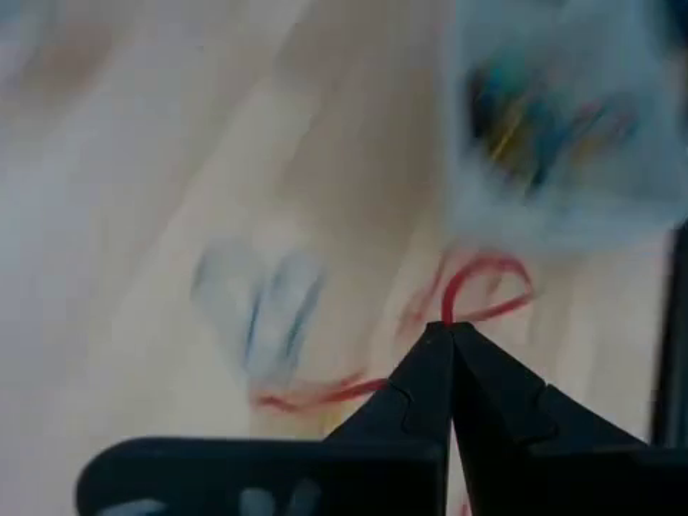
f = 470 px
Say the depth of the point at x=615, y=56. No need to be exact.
0.32 metres
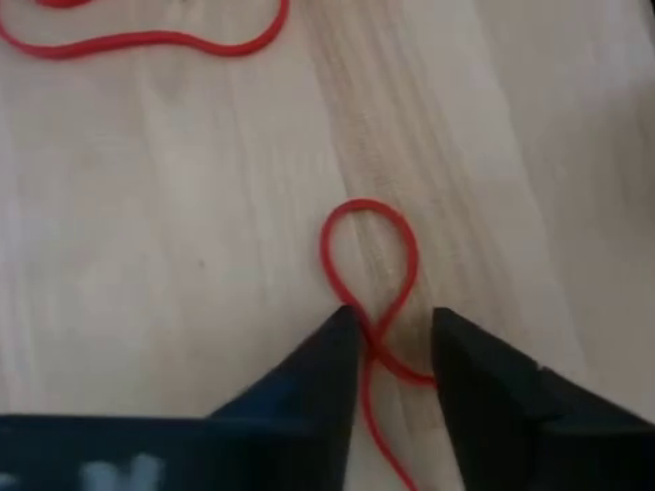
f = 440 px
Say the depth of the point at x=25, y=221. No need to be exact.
0.11 metres
